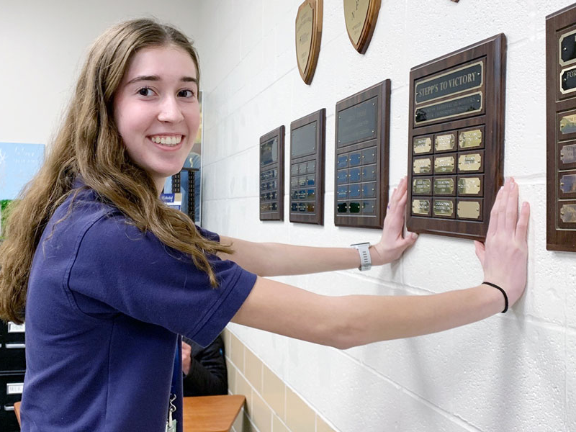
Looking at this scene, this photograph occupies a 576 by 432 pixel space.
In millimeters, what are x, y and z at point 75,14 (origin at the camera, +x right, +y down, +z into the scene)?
(-1373, -1302, 3486)

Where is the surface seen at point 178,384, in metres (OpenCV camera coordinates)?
(-0.24, 0.38, 1.20)

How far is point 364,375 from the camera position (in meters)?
1.31

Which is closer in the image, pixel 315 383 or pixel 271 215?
pixel 315 383

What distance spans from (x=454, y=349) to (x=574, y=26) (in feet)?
1.87

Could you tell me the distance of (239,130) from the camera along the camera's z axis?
2468 mm

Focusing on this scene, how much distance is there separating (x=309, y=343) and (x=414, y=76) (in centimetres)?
90

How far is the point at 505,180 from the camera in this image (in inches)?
34.4

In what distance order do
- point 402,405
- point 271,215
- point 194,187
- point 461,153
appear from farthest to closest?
1. point 194,187
2. point 271,215
3. point 402,405
4. point 461,153

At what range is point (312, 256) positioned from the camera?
1.27 meters

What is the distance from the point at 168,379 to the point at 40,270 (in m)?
0.30

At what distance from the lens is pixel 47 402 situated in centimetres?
94

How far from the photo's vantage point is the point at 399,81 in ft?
3.76

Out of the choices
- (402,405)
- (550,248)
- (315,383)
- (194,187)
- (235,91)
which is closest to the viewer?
(550,248)

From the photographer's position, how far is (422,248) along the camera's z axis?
1093 mm

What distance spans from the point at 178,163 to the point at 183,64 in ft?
0.63

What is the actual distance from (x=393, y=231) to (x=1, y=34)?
3183mm

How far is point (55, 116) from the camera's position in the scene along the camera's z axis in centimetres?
344

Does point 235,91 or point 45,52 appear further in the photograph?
point 45,52

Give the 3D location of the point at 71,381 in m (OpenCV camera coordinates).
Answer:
(-0.37, 0.28, 0.91)

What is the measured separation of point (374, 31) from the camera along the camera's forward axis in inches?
49.4

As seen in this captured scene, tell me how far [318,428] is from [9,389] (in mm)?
2138

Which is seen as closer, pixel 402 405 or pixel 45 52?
pixel 402 405
